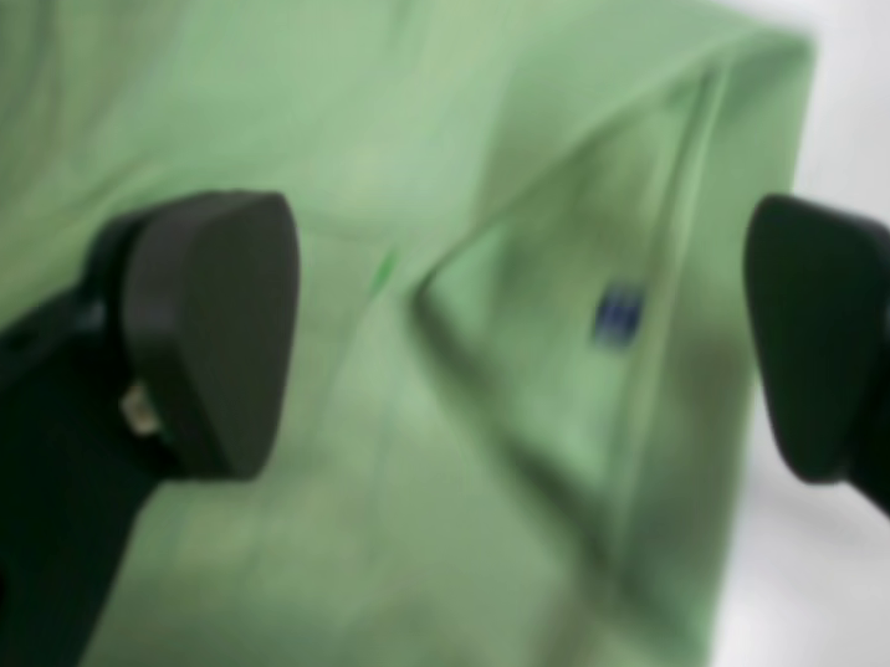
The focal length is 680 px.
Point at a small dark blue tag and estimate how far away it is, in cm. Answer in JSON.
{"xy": [619, 313], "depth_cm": 20.7}
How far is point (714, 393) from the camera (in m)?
0.194
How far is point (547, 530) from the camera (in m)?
0.202
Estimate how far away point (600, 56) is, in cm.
23.0
